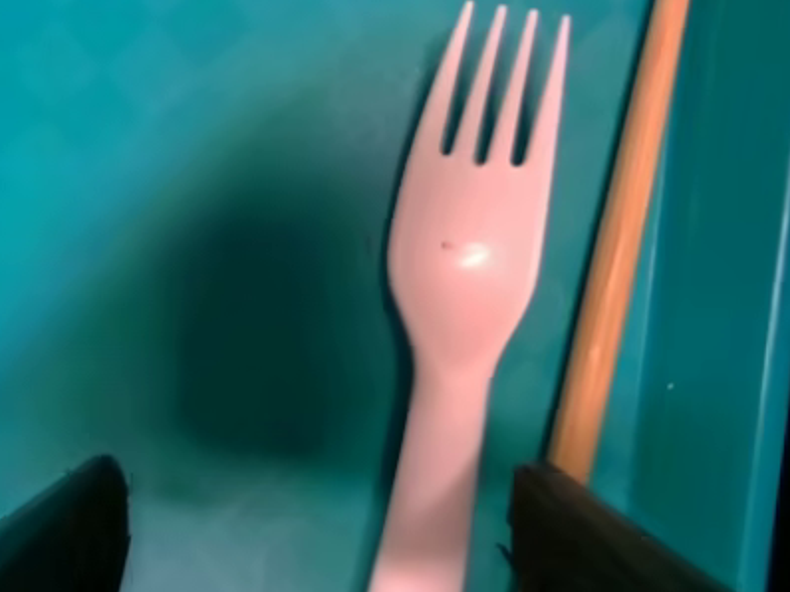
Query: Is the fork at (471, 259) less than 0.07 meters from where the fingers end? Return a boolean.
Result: true
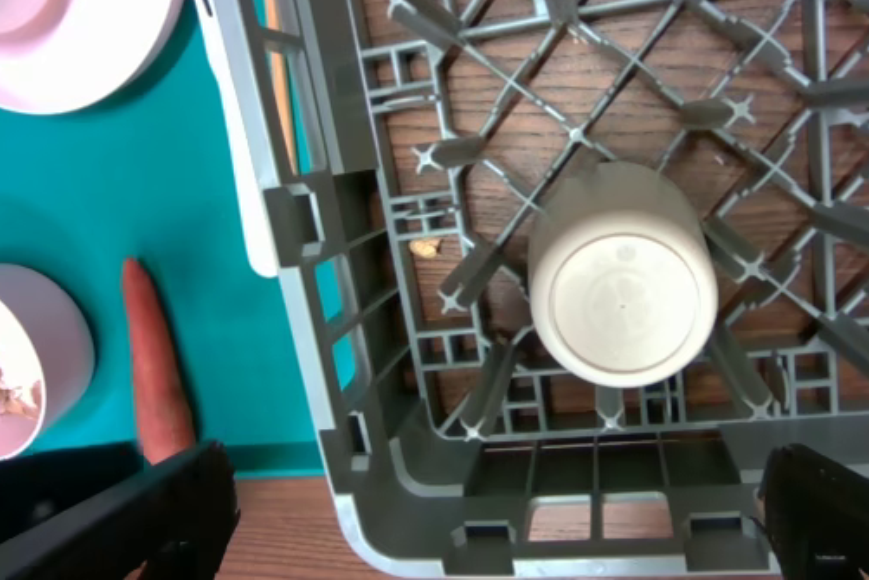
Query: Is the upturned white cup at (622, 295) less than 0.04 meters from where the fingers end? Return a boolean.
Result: false
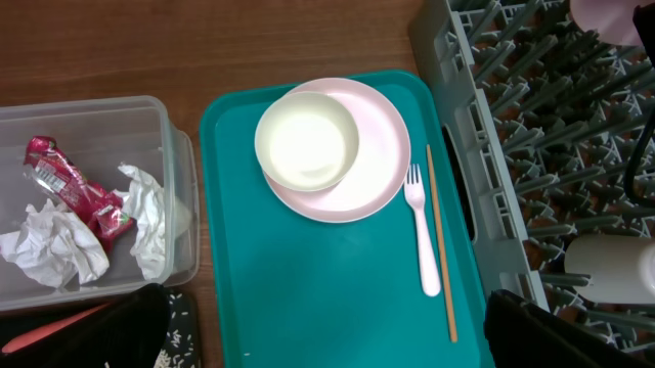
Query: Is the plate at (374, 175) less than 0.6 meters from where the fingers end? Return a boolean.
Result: true
